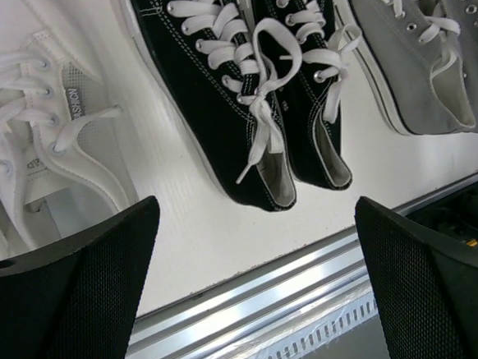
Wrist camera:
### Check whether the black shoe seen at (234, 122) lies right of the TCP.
No

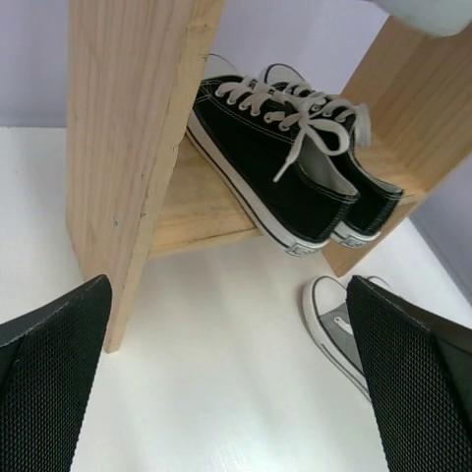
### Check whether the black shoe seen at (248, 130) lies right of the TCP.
Yes

